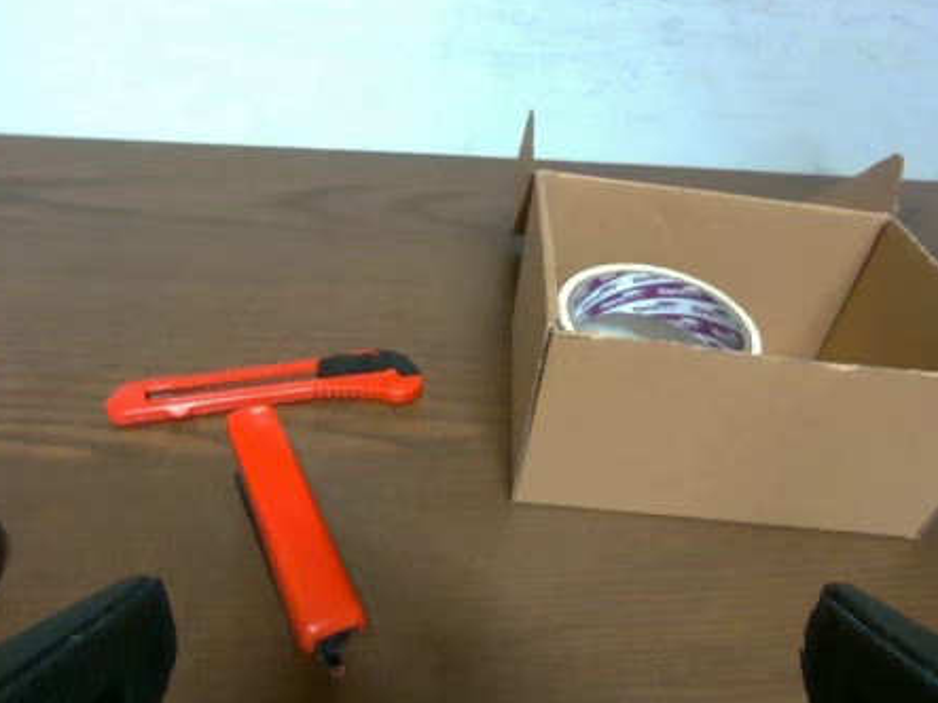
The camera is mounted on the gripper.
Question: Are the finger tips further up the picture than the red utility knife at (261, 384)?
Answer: No.

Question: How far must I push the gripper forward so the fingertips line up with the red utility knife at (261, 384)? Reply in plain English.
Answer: Along where the gripper points, the separation between its tips and the red utility knife at (261, 384) is 23.3 cm.

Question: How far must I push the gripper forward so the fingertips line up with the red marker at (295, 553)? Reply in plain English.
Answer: Along where the gripper points, the separation between its tips and the red marker at (295, 553) is 11.3 cm.

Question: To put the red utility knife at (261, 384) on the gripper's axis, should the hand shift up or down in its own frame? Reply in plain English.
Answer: In the tool frame, pointing straight at the red utility knife at (261, 384) requires the gripper to move down.

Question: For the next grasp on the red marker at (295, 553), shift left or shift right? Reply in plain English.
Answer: Horizontally, the red marker at (295, 553) is offset from the gripper to the left.

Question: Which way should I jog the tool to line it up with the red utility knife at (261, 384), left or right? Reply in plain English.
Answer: Relative to the gripper, the red utility knife at (261, 384) is on the left.

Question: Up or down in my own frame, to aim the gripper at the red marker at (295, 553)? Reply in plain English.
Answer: For pointing at the red marker at (295, 553), the required vertical shift in the gripper's own frame is down.

